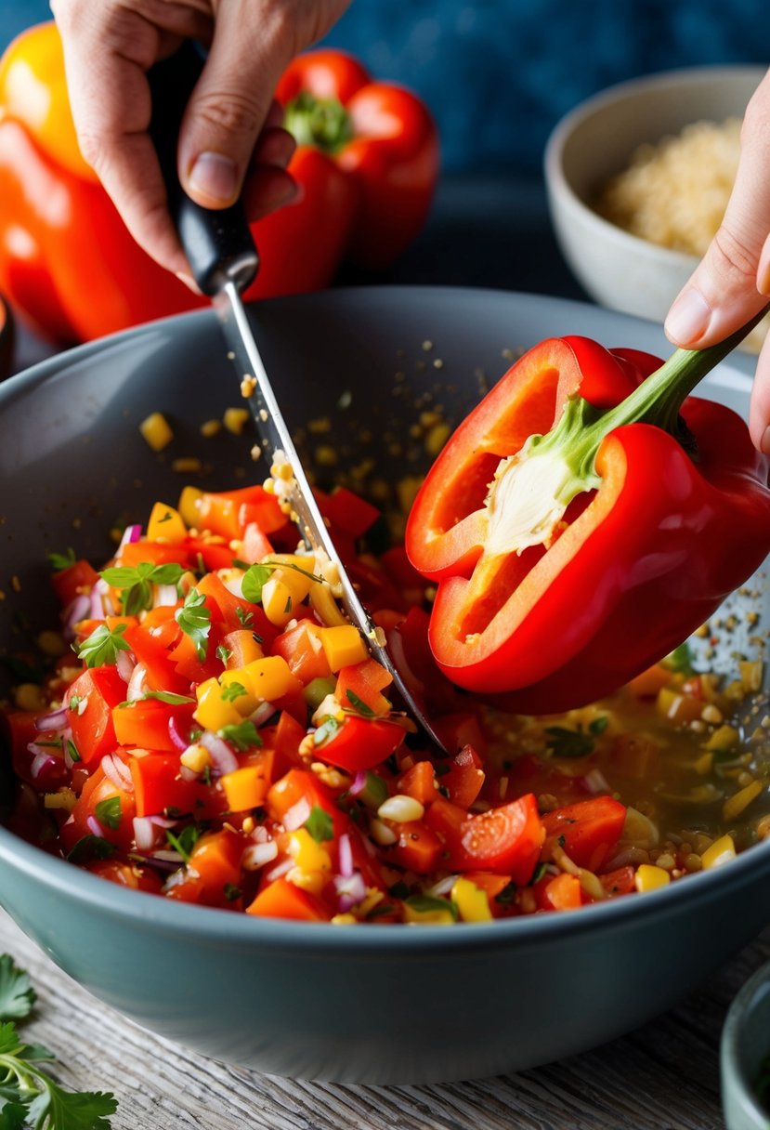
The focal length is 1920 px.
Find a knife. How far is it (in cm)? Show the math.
Position in the image: (227, 282)
Edge pixels: (153, 68), (441, 746)
Apparent size = √((441 - 153)² + (746 - 68)²) = 737 px
Real size ≈ 22.9 cm
Distance = focal length × real size / apparent size = 1920 × 22.9 / 737 = 59.7 cm
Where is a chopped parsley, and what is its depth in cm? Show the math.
Position in the image: (140, 582)
Edge pixels: (110, 587), (183, 570)
Apparent size = √((183 - 110)² + (587 - 570)²) = 75 px
Real size ≈ 2.2 cm
Distance = focal length × real size / apparent size = 1920 × 2.2 / 75 = 56.3 cm
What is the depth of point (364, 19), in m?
0.90
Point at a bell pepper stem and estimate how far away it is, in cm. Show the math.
Position in the image: (580, 444)
Edge pixels: (485, 550), (769, 307)
Apparent size = √((769 - 485)² + (550 - 307)²) = 374 px
Real size ≈ 10.2 cm
Distance = focal length × real size / apparent size = 1920 × 10.2 / 374 = 52.4 cm
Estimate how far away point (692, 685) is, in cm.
60.3
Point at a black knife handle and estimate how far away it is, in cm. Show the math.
Position in the image: (194, 223)
Edge pixels: (163, 60), (221, 288)
Apparent size = √((221 - 163)² + (288 - 60)²) = 235 px
Real size ≈ 7.4 cm
Distance = focal length × real size / apparent size = 1920 × 7.4 / 235 = 60.5 cm
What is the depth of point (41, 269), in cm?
73.2
